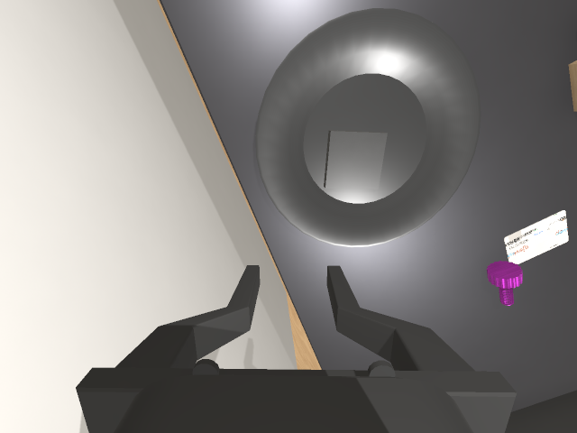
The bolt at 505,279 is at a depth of 365 mm.
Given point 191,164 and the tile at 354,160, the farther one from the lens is point 191,164.
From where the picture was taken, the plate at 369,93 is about 295 mm away.
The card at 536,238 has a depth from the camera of 388 mm.
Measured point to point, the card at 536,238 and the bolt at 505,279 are 82 mm apart.
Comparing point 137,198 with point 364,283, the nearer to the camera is point 137,198.
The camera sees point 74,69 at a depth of 271 mm.
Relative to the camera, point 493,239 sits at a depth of 382 mm.
